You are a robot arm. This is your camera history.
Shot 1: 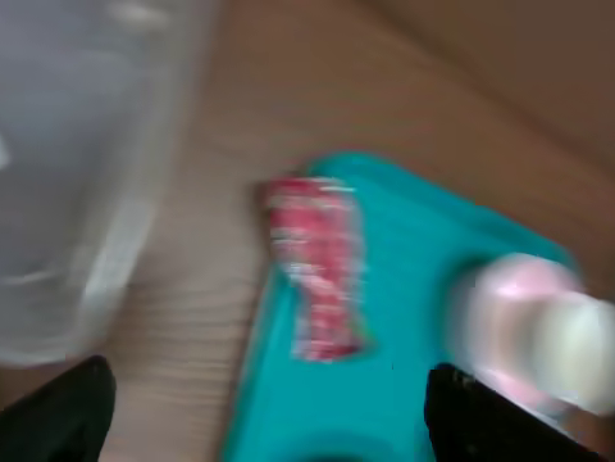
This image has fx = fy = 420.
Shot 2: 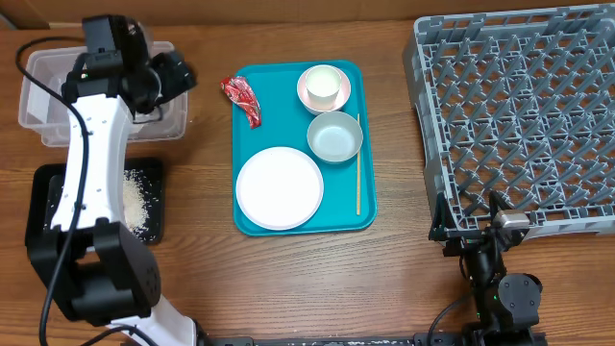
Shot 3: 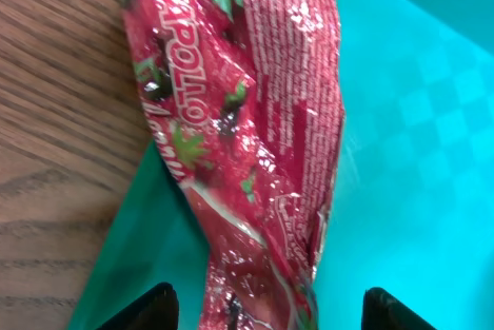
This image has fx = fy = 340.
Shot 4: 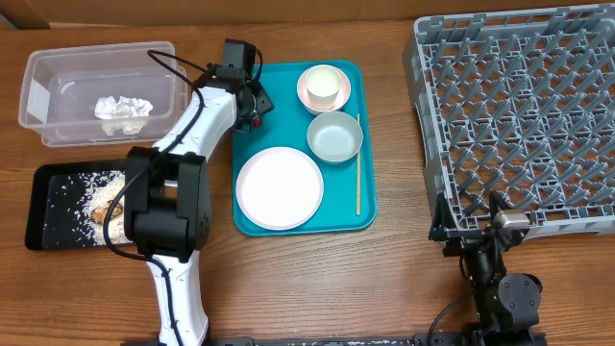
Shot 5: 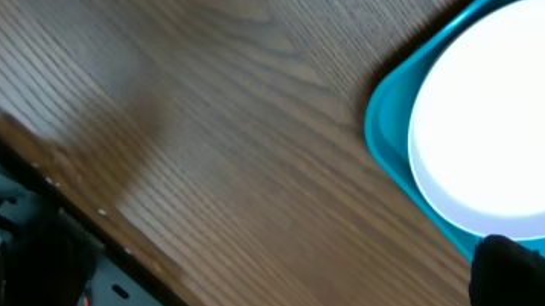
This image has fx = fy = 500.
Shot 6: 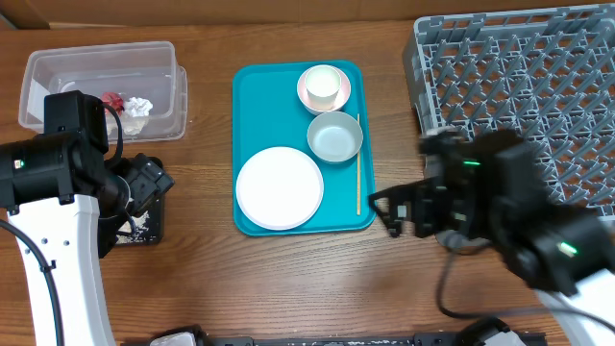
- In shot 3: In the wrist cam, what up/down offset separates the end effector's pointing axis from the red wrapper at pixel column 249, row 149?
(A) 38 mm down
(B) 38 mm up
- B
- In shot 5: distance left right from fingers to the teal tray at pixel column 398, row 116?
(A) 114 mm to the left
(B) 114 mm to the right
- B
